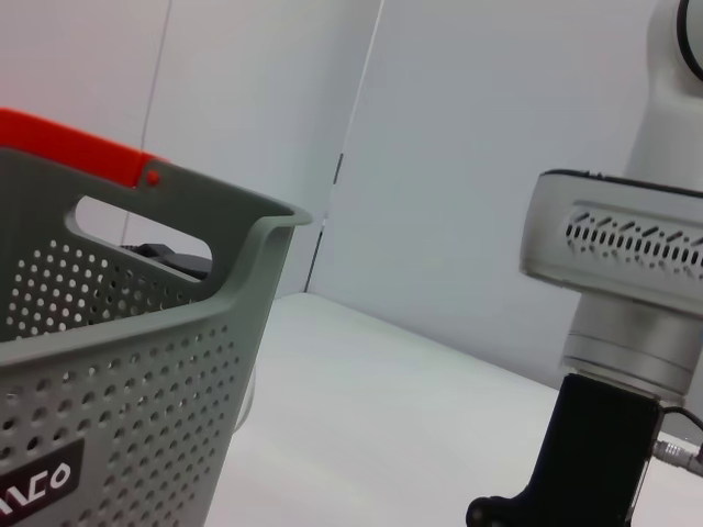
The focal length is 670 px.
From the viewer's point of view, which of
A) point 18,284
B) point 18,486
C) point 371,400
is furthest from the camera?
point 371,400

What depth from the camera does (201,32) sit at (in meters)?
0.61

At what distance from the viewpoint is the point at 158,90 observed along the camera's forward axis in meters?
0.58

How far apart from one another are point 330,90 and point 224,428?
1.964ft

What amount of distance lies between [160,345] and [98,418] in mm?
34

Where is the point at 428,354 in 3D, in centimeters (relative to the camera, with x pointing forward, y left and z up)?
(83.1, -10.5, -10.7)

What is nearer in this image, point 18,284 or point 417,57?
point 18,284

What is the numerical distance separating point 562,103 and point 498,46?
0.358 ft

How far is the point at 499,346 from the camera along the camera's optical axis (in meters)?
0.88

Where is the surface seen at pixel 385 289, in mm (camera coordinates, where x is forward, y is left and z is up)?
(930, -57, -30)

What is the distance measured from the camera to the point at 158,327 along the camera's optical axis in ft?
0.79

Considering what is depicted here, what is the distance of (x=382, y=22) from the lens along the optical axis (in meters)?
0.90

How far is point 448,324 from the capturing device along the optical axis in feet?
2.96

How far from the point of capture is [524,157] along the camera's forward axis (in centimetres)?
85.0

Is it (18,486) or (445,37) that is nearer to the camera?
(18,486)

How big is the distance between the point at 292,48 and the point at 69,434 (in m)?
0.60

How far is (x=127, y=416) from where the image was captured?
0.833 feet

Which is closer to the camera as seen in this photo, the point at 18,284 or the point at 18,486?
the point at 18,486

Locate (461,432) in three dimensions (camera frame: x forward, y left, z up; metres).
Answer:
(0.622, -0.109, -0.152)

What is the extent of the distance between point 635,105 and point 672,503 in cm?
45.3

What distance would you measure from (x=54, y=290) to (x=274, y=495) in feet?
0.64

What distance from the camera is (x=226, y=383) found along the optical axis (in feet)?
1.06

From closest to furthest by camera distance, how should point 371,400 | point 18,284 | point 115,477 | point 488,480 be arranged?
point 115,477 < point 18,284 < point 488,480 < point 371,400
